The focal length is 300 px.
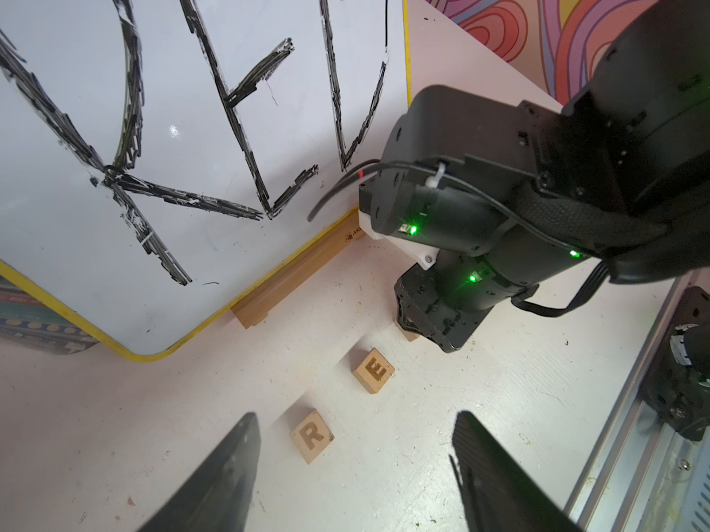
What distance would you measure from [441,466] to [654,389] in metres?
0.277

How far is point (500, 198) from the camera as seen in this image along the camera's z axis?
0.136 metres

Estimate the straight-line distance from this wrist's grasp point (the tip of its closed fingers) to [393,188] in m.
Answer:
0.101

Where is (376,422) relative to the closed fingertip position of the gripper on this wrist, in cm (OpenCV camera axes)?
(2.2, 10.0, 20.9)

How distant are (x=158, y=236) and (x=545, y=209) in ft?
0.772

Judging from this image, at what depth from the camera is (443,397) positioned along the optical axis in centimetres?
32.3

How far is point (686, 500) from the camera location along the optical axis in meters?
0.316

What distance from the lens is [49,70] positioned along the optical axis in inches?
5.66

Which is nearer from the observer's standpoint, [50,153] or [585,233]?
[585,233]

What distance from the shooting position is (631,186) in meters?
0.126

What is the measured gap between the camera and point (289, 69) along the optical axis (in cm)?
22.1

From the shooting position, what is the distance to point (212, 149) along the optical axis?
0.685ft

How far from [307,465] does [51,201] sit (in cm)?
26.9

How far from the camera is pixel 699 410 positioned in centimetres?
33.9

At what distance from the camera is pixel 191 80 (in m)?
0.184

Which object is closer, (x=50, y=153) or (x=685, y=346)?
(x=50, y=153)

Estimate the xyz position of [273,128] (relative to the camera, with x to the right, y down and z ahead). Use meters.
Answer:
(-0.064, -0.101, 0.232)

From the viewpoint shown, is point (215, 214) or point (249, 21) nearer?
point (249, 21)

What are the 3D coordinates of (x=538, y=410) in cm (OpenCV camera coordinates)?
(20.3, 15.0, 33.2)

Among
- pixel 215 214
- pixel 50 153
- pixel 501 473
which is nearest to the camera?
pixel 501 473

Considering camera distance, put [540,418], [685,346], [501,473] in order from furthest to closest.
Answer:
[685,346]
[540,418]
[501,473]

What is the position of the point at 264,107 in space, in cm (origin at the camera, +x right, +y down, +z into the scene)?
(-6.7, -11.1, 22.0)

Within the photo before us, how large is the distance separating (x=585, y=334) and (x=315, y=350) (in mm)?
337

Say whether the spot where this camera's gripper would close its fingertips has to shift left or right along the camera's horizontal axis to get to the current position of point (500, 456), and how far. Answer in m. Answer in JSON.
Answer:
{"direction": "right", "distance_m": 0.035}

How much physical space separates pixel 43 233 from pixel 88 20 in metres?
0.108

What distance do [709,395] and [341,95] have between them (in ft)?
1.683

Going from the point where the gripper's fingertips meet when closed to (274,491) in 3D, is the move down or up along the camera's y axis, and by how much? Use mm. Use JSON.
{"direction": "down", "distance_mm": 142}
